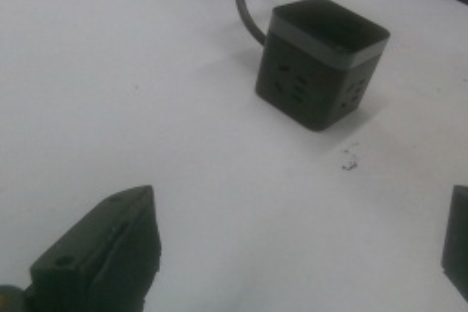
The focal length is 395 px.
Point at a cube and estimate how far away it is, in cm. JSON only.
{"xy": [318, 62], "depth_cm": 22.4}
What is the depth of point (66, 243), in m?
0.067
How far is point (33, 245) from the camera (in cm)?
15.8
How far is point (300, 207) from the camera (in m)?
0.204
